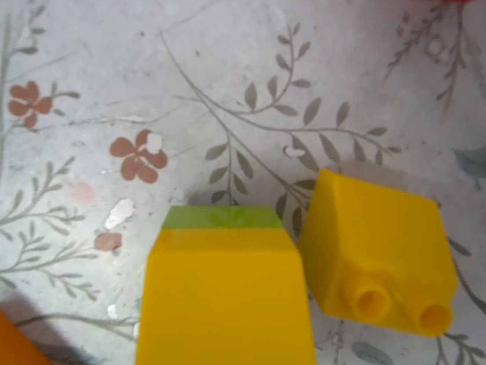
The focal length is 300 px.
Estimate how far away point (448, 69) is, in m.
0.091
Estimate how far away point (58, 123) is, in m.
0.092
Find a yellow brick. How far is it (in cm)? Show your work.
Pixel: (372, 244)
Edge pixels: (363, 322), (400, 190)
Size in pixels = √((400 - 363)² + (322 - 190)²) = 137 px
Actual size ≈ 3.7 cm
Depth = focal length × actual size / size in pixels = 300 × 3.7 / 137 = 8.1 cm
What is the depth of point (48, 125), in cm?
9.2
